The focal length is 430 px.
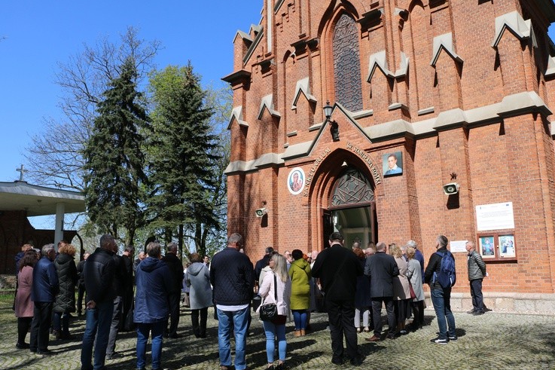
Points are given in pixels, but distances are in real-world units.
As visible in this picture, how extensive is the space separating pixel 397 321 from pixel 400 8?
412 inches

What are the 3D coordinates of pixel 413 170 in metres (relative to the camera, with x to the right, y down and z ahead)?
(4.17, -0.44, 13.12)

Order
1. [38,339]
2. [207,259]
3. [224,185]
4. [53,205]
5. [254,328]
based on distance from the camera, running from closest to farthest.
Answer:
[38,339] < [254,328] < [207,259] < [53,205] < [224,185]

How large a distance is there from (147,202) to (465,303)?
1639 cm

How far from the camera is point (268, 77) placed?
58.6 feet

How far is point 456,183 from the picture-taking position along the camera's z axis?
11.9 metres

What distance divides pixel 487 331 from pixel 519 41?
7.93 metres

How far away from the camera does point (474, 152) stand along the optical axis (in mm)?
12196

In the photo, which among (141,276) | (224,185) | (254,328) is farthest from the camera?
(224,185)

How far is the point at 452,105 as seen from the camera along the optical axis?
12.5 m

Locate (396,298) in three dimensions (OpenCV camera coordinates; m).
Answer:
(2.28, 2.17, 8.15)

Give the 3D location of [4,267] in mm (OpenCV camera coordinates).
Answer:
(-18649, 5600, 28971)

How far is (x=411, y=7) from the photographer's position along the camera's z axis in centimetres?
1427

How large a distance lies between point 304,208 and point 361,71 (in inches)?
207

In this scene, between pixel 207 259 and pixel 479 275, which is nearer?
pixel 479 275

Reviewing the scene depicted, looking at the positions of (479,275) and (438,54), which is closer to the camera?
(479,275)

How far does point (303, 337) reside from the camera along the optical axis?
27.0 ft

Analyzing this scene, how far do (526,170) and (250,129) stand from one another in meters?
10.7

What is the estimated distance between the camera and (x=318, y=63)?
1640 cm

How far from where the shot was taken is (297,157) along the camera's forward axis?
15.8 m

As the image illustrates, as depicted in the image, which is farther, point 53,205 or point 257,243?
point 53,205

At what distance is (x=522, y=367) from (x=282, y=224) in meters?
11.1

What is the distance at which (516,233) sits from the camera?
11.0m
